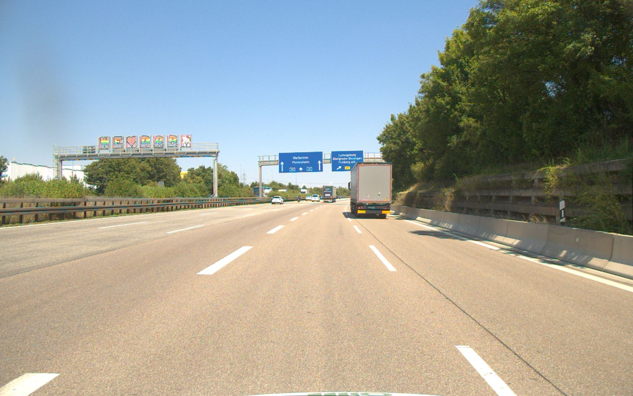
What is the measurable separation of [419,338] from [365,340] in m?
0.62

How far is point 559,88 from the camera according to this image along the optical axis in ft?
66.1

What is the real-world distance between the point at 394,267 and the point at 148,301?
599 centimetres

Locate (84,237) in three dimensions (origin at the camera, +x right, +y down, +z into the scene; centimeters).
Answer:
(-823, 142, 1846)

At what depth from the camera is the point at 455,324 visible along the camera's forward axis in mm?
6620

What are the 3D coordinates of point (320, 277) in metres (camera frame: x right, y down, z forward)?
(-0.03, 1.53, 10.40)

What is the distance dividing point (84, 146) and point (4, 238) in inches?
2372

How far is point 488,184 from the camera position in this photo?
25.5 m

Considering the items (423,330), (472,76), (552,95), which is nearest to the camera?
(423,330)

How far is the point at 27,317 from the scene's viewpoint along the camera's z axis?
265 inches

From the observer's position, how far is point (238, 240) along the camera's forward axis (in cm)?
1857

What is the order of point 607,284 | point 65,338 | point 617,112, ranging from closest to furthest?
point 65,338 < point 607,284 < point 617,112

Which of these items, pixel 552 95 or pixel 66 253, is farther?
pixel 552 95

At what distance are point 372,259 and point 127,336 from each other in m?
8.56

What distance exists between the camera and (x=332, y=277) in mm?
10478

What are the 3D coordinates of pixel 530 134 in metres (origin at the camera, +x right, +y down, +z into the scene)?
(9.12, -2.50, 23.22)

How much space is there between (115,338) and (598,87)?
17.2 m

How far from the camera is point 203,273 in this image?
1071 centimetres

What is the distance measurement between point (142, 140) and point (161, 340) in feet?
236

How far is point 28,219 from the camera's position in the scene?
26914mm

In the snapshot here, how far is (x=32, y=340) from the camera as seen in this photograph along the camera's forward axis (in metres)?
5.66

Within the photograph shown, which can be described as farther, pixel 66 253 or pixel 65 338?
pixel 66 253

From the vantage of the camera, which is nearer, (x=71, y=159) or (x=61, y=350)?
(x=61, y=350)
